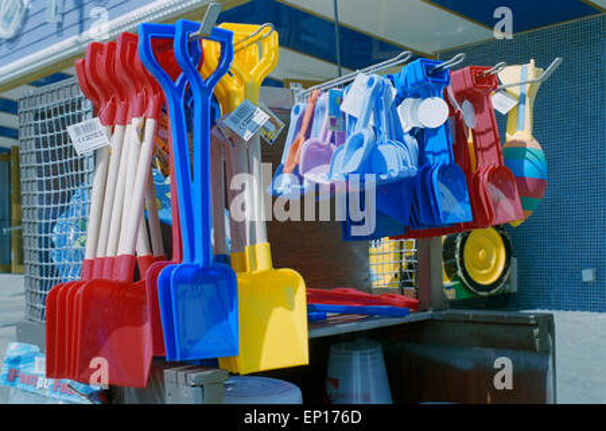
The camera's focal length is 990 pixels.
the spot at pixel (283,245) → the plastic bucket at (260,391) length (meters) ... 0.7
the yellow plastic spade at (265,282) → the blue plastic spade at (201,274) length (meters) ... 0.2
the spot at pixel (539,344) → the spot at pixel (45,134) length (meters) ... 1.4
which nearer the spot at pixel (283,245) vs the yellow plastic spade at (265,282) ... yellow plastic spade at (265,282)
